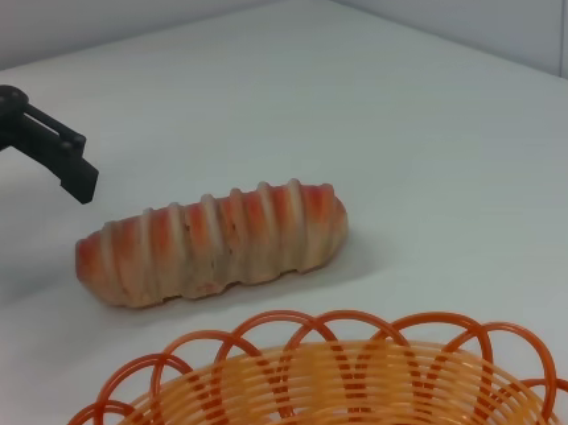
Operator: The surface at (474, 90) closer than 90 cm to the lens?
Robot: yes
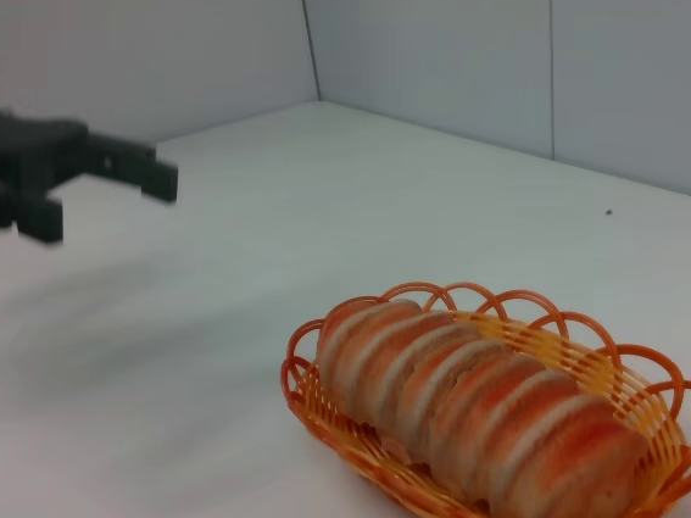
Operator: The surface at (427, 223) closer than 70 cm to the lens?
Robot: yes
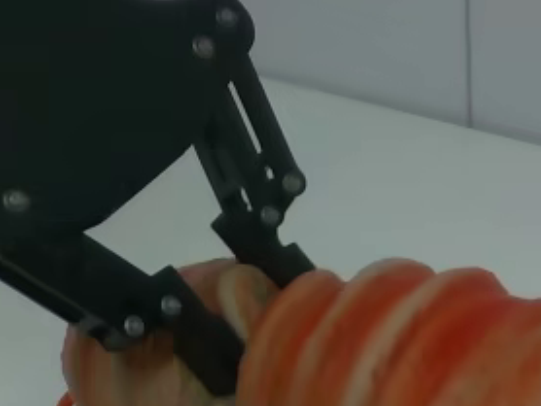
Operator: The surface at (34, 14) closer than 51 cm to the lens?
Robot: yes
